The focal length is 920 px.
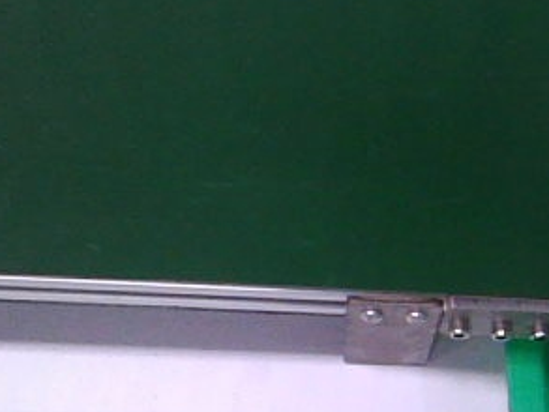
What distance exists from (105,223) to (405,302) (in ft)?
0.347

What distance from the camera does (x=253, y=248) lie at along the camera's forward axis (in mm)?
318

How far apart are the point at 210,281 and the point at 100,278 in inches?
1.44

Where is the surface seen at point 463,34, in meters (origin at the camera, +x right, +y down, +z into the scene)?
(0.073, -0.066, 0.357)

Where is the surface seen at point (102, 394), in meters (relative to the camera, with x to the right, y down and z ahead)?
(-0.067, 0.073, 0.363)

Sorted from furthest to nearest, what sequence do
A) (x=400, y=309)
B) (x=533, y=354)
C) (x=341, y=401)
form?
(x=341, y=401), (x=533, y=354), (x=400, y=309)

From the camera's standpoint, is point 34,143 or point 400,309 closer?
point 400,309

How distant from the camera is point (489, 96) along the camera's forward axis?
1.128 ft

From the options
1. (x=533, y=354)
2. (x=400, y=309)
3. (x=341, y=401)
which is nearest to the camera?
(x=400, y=309)

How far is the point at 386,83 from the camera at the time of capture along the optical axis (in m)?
0.348

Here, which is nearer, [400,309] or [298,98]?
[400,309]

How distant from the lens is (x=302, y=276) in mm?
312

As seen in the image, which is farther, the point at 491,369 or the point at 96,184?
the point at 491,369

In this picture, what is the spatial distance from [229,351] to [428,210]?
103mm

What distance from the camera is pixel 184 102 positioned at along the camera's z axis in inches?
13.58

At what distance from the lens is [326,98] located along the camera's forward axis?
0.345 meters

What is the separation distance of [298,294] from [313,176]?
4.5cm

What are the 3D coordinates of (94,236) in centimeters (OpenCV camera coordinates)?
(-6.1, 1.1, 32.1)

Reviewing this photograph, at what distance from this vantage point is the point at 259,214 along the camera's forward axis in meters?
0.323

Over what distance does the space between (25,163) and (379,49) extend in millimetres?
136

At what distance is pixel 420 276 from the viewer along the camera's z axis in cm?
31.1

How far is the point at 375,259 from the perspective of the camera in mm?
315

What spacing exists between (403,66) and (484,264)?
86mm
